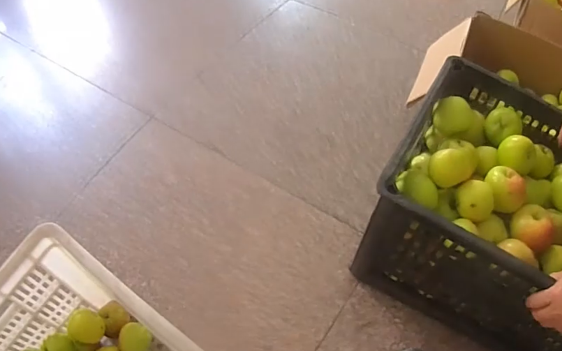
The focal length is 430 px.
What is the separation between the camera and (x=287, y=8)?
1.244m

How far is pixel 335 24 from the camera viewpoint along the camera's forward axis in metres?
1.182

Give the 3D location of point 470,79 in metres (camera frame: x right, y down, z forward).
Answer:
(0.332, -0.173, 0.693)

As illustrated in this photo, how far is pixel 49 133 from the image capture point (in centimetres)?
98.0

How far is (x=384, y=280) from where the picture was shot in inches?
28.55

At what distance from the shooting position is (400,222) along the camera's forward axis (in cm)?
57.5

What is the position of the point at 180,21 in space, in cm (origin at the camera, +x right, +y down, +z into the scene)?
(-31.1, -47.3, 123.7)

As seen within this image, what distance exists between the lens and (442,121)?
26.34 inches

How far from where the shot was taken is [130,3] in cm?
135.4

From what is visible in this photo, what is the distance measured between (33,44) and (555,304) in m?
1.569

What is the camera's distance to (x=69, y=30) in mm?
1273

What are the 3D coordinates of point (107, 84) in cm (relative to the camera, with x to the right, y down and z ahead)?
(-47.0, -25.0, 107.9)

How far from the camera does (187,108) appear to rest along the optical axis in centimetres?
100.7
